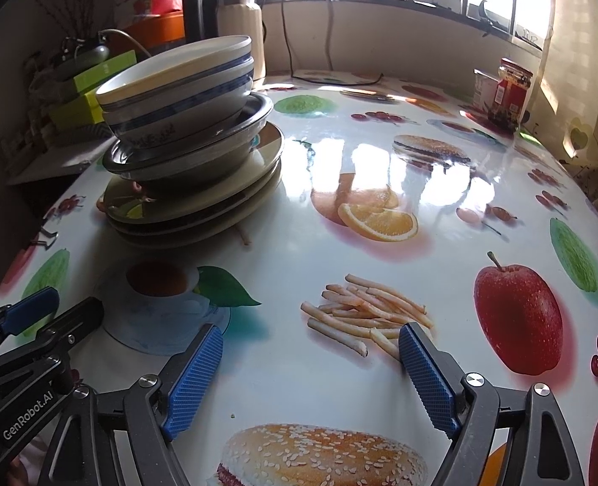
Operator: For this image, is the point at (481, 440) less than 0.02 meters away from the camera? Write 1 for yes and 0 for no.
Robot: 0
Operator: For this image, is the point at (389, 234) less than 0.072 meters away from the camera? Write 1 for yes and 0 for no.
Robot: 0
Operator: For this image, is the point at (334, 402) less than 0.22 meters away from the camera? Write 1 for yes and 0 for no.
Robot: 1
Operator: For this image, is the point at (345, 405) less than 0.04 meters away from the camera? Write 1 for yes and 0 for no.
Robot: 0
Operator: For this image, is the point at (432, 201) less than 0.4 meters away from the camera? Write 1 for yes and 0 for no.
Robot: 1
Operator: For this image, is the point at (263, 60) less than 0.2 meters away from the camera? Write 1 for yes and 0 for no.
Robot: 0
